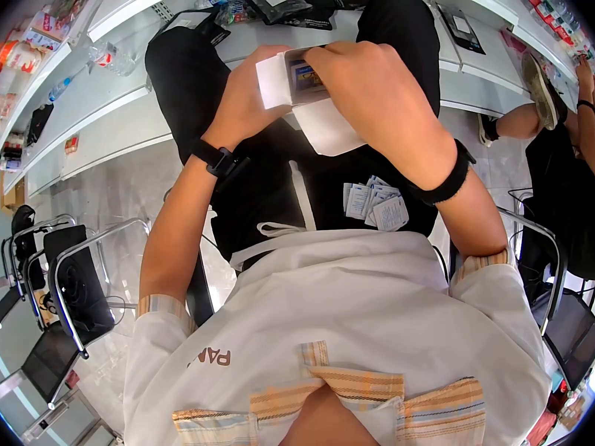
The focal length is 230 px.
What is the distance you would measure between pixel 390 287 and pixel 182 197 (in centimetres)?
27.9

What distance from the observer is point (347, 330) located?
20.7cm

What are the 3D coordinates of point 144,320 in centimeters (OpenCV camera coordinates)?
(-18.7, 12.1, 21.8)

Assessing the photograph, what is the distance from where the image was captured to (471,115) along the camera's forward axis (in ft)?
2.996

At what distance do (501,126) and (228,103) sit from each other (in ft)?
4.540

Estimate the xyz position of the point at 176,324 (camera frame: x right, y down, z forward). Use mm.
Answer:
(-147, 124, 231)

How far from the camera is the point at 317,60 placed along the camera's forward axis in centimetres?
14.2

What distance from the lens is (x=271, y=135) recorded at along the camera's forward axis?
33.0 cm

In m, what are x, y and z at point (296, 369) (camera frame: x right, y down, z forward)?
(0.000, 0.136, 0.181)

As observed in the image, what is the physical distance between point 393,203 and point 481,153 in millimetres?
1172

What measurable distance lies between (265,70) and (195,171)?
0.153 meters

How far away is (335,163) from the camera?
318mm

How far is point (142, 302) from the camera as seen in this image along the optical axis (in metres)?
0.238

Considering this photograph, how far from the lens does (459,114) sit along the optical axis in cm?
91.5

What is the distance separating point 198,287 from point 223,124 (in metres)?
0.253

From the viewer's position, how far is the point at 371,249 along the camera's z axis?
305 millimetres

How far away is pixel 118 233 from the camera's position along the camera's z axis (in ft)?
3.532

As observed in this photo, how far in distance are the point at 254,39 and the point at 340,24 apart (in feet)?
0.778
